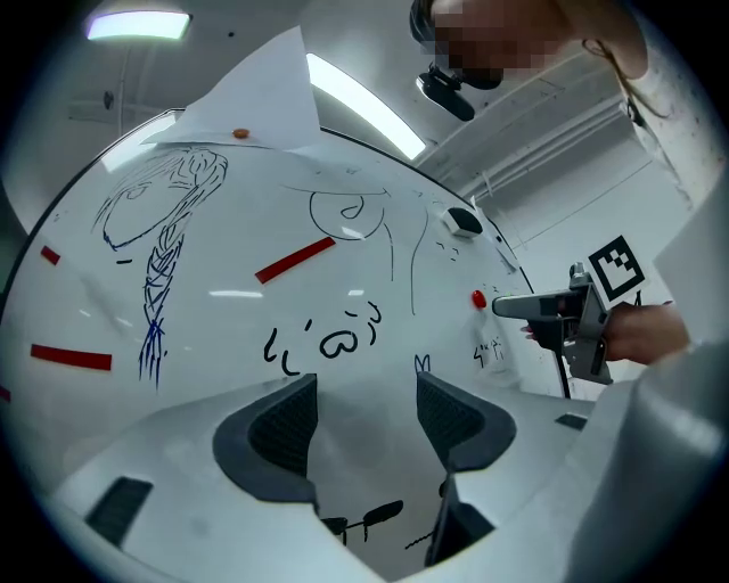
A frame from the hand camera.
[request] Depth to the red magnet at pixel (x=480, y=300), please. Report lengths in cm.
[reply] 23.6 centimetres
[request] What is the Euclidean distance between the red magnet at pixel (x=480, y=300) and point (x=390, y=339)? Report lengths in cm.
[reply] 18.1 centimetres
[request] Point (x=358, y=210) from point (x=276, y=142), distance? Report lengths in cm.
[reply] 19.4 centimetres
[request] Which one is more distant from the lens: point (x=375, y=170) or point (x=358, y=210)?
[reply] point (x=375, y=170)
[request] Estimate the distance from the camera to point (x=276, y=142). Report lengths in cm.
[reply] 20.8 centimetres
[request] Along the viewing direction, how far away is point (x=390, y=339)? Report lengths in cm.
[reply] 14.3 centimetres
[request] Tell me which of point (x=420, y=301) and point (x=278, y=311) sits nearer to the lens.
[reply] point (x=278, y=311)
